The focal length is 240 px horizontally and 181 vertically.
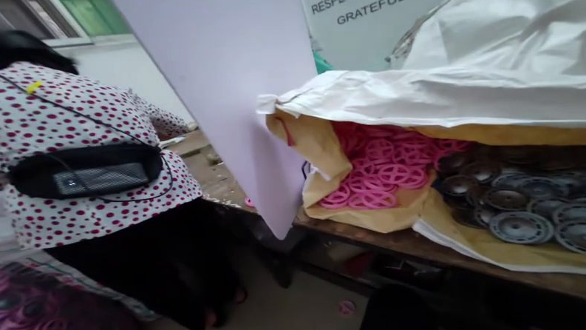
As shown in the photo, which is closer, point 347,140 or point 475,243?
point 475,243

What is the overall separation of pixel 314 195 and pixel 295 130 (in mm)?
182

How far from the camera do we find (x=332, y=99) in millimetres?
341

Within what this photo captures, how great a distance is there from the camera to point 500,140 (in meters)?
0.34

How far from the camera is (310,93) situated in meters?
0.34

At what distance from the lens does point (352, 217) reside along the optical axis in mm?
417

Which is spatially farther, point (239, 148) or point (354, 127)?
point (354, 127)

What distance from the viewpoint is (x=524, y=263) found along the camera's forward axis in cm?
28.5

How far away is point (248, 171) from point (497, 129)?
0.36m

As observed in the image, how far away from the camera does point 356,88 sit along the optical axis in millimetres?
352

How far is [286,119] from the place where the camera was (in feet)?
1.33

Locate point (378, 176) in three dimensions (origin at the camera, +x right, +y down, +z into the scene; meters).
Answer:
(0.190, 0.036, 0.520)

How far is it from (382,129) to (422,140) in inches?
3.99

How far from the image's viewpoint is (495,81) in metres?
0.24

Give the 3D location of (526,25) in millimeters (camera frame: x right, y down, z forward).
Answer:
(495, -390, 518)

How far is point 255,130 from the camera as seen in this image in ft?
1.26

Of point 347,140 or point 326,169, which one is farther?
point 347,140

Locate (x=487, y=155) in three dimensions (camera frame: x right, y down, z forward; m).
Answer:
(0.369, -0.023, 0.443)

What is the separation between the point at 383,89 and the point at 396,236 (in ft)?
1.00

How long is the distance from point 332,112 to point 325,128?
0.12 metres

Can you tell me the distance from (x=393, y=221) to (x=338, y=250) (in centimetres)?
73.0
